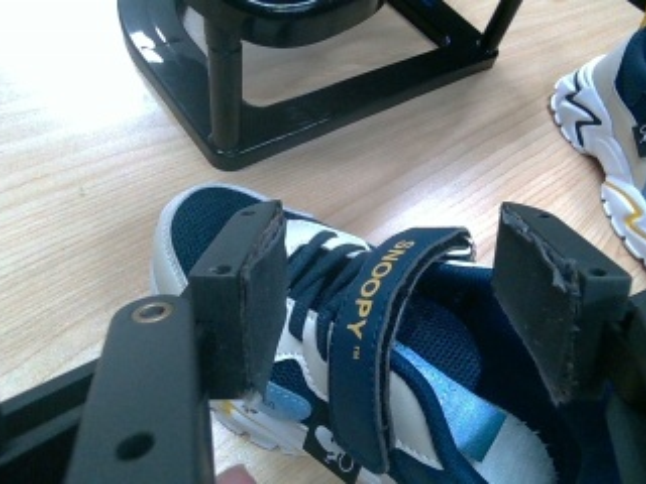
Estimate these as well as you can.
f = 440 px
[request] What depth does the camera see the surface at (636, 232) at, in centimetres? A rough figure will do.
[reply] 28 cm.
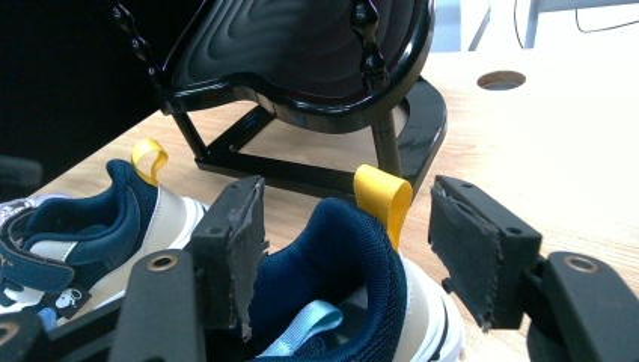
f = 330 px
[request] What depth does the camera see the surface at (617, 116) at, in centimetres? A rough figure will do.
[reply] 28 cm.
